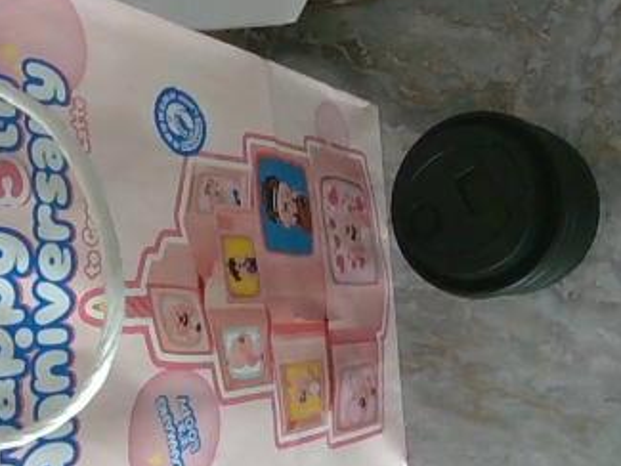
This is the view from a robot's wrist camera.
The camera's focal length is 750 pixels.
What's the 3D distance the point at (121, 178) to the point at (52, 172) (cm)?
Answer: Around 3.0 centimeters.
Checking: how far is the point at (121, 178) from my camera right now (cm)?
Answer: Depth: 26.5 centimeters.
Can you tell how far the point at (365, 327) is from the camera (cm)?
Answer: That's 39.9 centimeters.
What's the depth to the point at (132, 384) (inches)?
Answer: It's 10.1 inches away.
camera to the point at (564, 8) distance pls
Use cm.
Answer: It's 39.4 centimeters away.
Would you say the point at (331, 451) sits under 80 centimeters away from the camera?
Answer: yes
